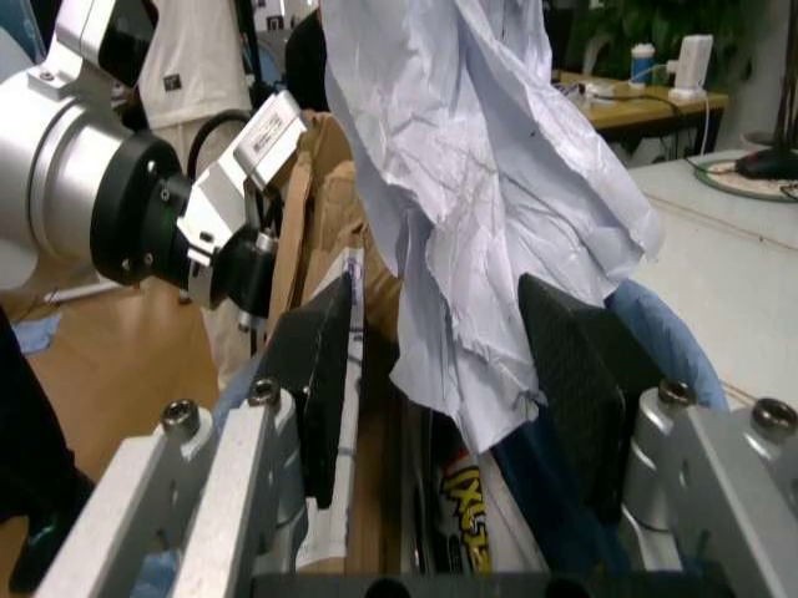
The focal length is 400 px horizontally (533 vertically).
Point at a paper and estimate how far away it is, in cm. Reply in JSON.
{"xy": [489, 183], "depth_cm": 14.2}
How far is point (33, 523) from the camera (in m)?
1.31
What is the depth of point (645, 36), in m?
2.20
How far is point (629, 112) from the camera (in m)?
1.37
